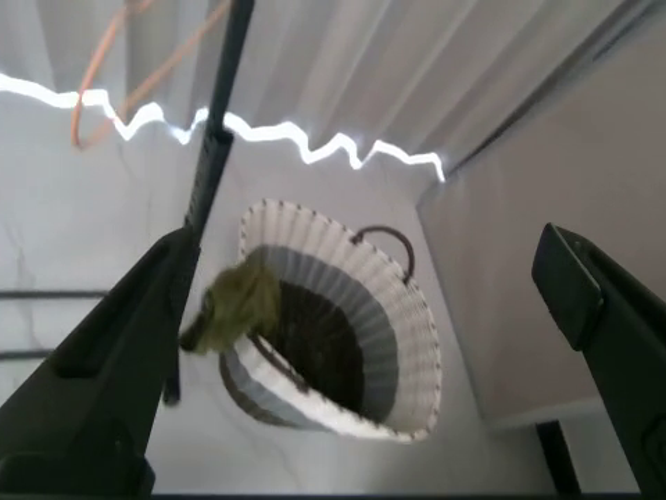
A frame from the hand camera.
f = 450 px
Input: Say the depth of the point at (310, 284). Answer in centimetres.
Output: The camera is 113.0 centimetres from the point at (310, 284).
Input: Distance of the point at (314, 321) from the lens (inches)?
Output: Its depth is about 45.9 inches.
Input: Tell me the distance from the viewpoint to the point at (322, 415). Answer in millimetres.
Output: It's roughly 825 millimetres from the lens.
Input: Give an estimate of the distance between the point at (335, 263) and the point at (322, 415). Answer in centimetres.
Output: It's about 34.2 centimetres.
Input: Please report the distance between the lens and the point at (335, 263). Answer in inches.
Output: Roughly 40.4 inches.
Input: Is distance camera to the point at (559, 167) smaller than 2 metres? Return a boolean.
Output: true
